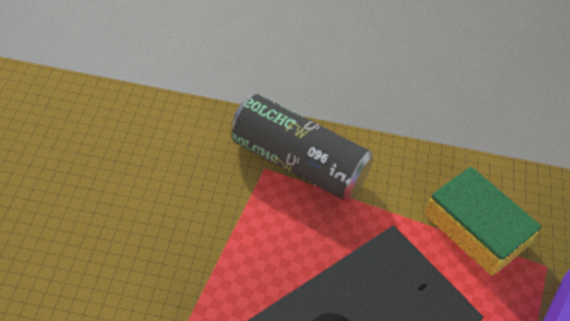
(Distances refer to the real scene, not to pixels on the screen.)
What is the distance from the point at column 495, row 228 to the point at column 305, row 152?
~187 mm

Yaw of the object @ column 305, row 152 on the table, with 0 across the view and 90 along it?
~31°

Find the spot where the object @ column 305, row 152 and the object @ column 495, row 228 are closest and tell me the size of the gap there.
~64 mm

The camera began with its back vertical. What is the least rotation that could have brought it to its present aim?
~51°

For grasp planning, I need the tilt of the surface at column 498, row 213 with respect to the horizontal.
~0°

